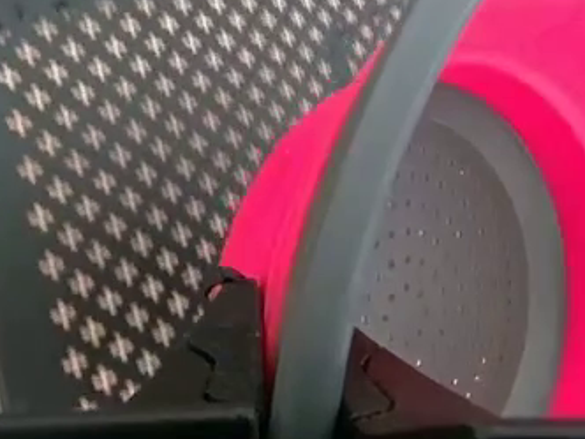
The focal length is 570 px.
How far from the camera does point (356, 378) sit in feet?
0.23

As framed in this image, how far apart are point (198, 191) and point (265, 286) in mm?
113

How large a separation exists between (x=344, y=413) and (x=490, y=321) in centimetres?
12.6

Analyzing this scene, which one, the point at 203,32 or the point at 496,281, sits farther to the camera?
the point at 203,32

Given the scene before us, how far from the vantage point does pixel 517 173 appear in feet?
0.58

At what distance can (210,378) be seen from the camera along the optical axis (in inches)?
2.62

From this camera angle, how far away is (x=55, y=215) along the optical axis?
0.572 ft

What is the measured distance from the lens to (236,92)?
0.22m

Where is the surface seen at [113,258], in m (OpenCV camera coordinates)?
(-0.059, 0.013, 0.184)

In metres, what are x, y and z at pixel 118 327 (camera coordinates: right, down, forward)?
(-0.057, 0.035, 0.182)

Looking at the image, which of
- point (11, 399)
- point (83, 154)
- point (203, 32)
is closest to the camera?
point (11, 399)

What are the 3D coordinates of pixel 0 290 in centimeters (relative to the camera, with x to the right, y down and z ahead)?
(-8.8, 2.1, 16.2)

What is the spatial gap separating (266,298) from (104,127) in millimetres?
120

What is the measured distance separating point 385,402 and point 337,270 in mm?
15

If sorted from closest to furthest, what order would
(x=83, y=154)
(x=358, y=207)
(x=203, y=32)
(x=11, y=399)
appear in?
(x=358, y=207) < (x=11, y=399) < (x=83, y=154) < (x=203, y=32)

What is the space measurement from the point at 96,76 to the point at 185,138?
0.04m

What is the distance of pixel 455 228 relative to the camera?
0.17 m

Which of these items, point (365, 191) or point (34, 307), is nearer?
point (365, 191)

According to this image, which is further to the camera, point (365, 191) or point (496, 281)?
point (496, 281)

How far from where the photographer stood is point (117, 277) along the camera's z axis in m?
0.18

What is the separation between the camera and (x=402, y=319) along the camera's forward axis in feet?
0.54

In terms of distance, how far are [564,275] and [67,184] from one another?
158 millimetres

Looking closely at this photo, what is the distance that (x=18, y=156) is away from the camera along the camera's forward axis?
6.68 inches
